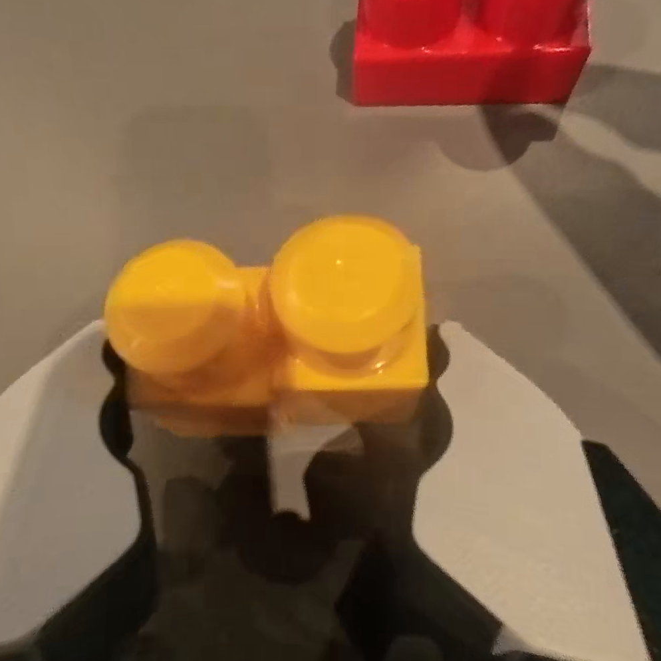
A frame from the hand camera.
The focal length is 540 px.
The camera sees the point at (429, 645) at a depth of 6 centimeters.
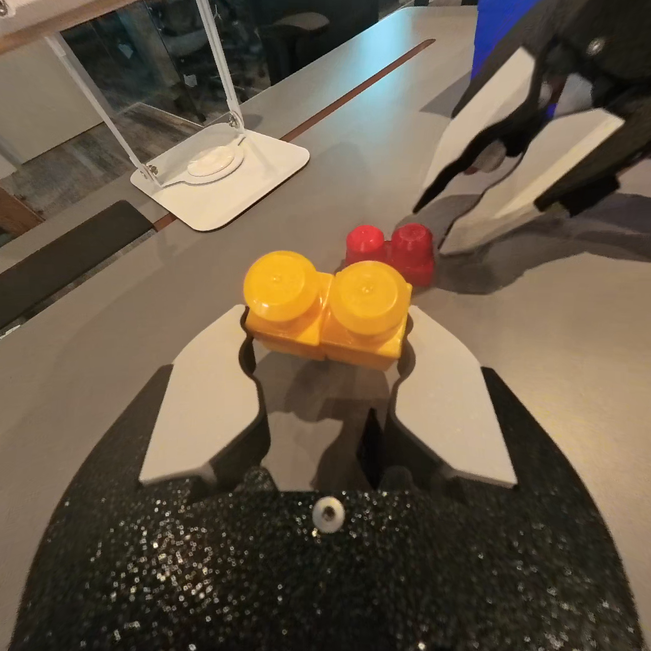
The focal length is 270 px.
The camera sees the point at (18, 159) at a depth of 243 centimeters.
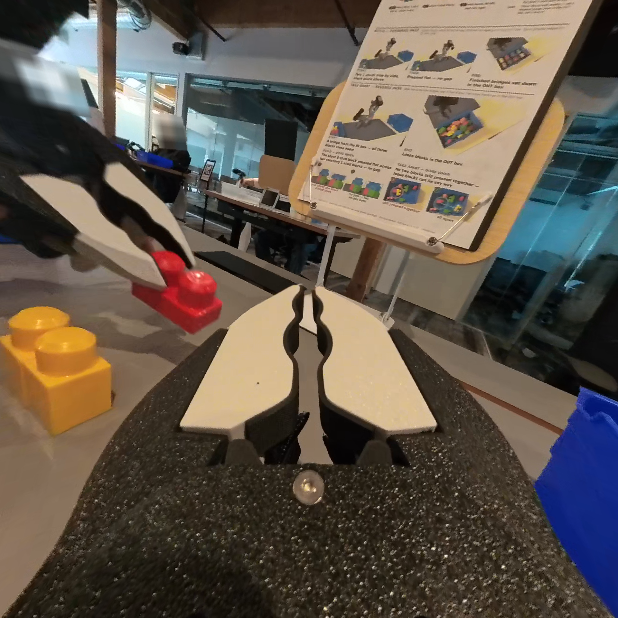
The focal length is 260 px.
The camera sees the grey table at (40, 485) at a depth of 13 centimeters.
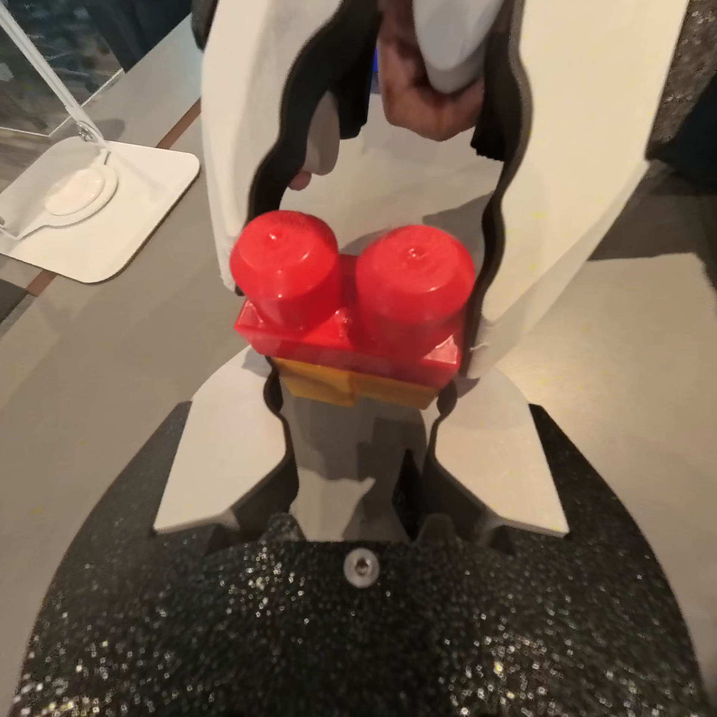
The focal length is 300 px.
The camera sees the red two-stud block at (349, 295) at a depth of 8 centimeters.
